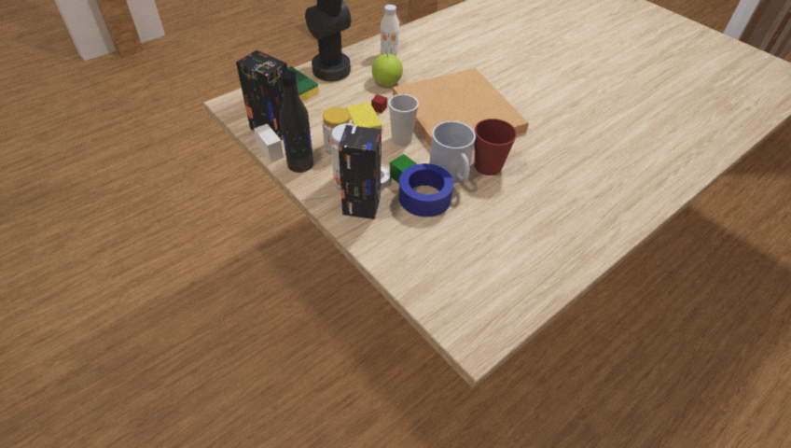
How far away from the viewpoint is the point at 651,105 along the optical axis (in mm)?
1407

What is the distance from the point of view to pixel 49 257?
1950 millimetres

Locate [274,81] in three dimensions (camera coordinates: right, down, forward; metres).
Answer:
(-0.261, -0.307, 1.148)

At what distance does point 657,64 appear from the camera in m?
1.541

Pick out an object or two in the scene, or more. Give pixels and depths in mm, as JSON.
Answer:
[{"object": "block", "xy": [269, 143], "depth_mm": 1175}, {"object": "mug", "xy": [452, 156], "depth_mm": 1123}]

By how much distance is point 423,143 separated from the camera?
127.2 centimetres

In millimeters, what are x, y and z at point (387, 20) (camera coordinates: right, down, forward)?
(-21, -544, 1420)

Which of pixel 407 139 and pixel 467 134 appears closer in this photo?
pixel 467 134

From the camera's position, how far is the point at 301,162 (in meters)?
1.169

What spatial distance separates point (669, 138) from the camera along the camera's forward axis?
1314 mm

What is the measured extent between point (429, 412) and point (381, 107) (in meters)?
0.913

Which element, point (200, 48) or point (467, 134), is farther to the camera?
point (200, 48)

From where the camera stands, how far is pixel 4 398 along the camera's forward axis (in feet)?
5.236

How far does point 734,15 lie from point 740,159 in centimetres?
84.9

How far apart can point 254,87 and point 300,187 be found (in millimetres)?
243

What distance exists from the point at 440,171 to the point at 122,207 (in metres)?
1.543

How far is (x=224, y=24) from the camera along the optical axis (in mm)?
3109

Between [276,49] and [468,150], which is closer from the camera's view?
[468,150]
